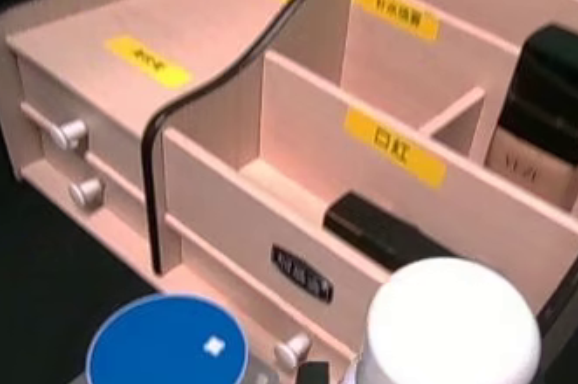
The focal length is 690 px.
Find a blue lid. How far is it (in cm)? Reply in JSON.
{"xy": [168, 358], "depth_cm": 23.6}
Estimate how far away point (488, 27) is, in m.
0.358
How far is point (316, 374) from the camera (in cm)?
15.4
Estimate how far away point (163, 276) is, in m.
0.322
